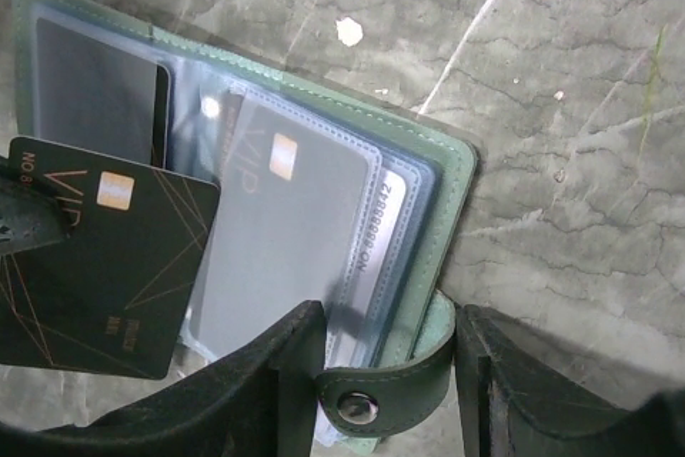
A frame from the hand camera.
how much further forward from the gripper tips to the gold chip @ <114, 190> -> 3.1cm
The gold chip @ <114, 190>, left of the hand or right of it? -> left
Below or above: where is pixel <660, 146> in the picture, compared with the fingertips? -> above
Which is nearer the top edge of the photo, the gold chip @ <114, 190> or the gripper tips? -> the gold chip @ <114, 190>
